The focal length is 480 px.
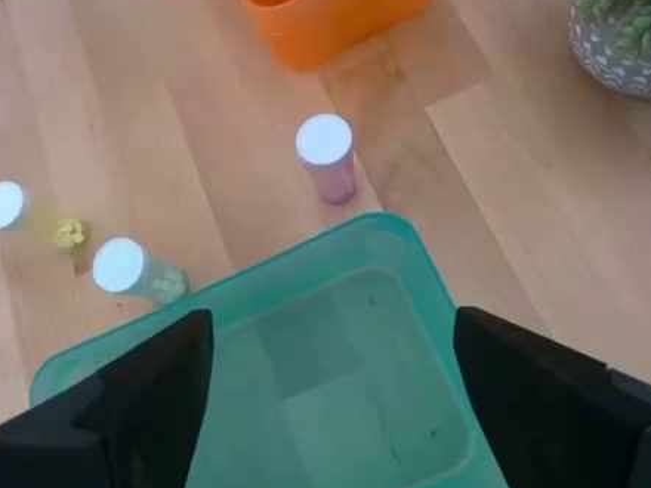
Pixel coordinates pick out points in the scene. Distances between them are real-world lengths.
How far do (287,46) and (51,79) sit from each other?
18.4cm

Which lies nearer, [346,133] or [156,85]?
[346,133]

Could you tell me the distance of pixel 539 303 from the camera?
25.6 centimetres

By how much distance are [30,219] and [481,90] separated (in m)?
0.266

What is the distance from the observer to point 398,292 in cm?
26.5

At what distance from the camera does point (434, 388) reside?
0.820ft

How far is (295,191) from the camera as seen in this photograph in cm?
28.8

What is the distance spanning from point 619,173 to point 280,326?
0.203 metres

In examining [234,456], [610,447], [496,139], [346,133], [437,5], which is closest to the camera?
[610,447]

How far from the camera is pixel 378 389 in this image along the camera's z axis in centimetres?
25.2

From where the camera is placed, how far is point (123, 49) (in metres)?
0.332

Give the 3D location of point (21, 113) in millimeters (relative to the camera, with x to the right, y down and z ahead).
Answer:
(-217, -94, 327)

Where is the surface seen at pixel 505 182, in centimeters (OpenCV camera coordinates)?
(10.0, -3.4, 27.6)

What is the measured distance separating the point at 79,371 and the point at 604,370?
253mm

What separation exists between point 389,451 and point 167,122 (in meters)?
0.240

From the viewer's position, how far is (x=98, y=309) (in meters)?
0.281

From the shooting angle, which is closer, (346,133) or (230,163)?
(346,133)

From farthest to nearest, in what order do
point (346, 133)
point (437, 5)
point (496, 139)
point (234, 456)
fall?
point (437, 5), point (496, 139), point (234, 456), point (346, 133)

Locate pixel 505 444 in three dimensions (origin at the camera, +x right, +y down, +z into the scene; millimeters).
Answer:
(32, 36, 87)

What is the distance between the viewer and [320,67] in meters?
0.309

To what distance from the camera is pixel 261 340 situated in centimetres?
26.5

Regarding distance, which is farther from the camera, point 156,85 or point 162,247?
point 156,85

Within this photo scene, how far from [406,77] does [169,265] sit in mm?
182
